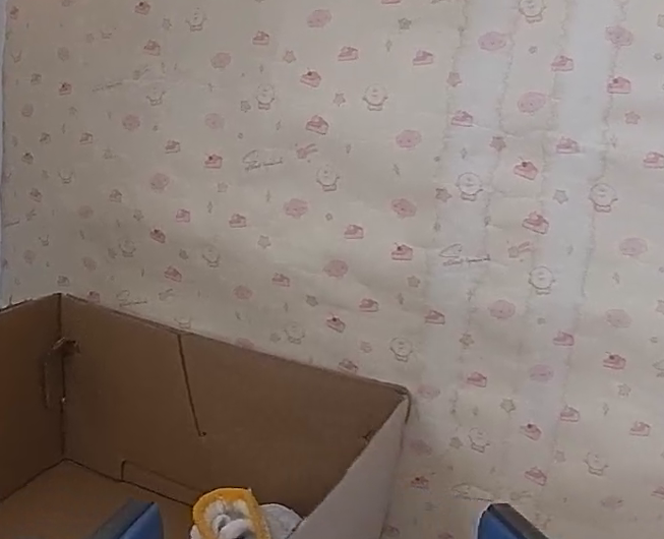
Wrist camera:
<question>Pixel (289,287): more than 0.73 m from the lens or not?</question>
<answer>no</answer>
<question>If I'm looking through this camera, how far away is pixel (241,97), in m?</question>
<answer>0.373 m from the camera.</answer>
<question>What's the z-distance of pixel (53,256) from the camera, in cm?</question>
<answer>Approximately 44.9 cm.</answer>
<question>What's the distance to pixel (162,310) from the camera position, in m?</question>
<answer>About 0.423 m from the camera.</answer>
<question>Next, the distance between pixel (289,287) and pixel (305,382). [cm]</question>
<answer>Straight line: 4.9 cm.</answer>
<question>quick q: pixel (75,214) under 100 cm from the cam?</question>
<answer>yes</answer>
